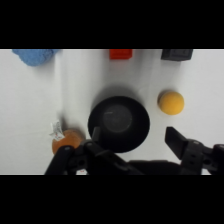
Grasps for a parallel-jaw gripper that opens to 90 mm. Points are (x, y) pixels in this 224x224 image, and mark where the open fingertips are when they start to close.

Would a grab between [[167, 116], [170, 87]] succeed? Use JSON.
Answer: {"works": true}

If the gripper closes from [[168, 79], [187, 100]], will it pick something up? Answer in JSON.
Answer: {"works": false, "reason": "slips"}

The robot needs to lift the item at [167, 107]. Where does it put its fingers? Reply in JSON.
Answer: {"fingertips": [[162, 116], [176, 88]]}

